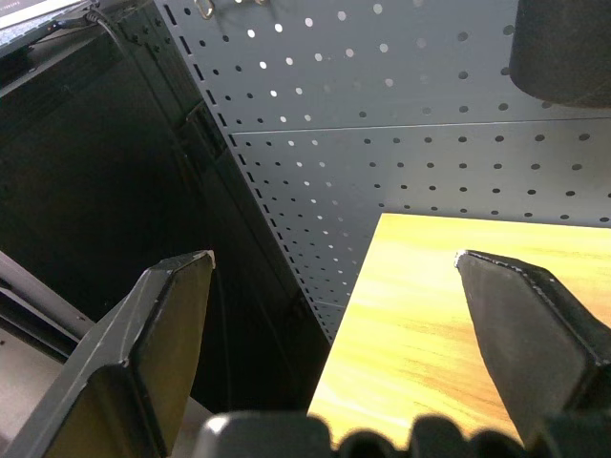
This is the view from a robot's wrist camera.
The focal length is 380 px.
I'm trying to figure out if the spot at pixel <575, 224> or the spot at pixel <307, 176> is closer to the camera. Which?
The spot at pixel <575, 224>.

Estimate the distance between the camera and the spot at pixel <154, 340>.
Roughly 6.7 cm.

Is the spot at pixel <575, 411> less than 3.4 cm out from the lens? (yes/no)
No.

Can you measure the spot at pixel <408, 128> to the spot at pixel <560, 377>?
Roughly 28.9 cm.

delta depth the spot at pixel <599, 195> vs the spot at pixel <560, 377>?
Roughly 22.8 cm.

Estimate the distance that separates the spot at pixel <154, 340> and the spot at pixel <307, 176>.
Roughly 38.4 cm.

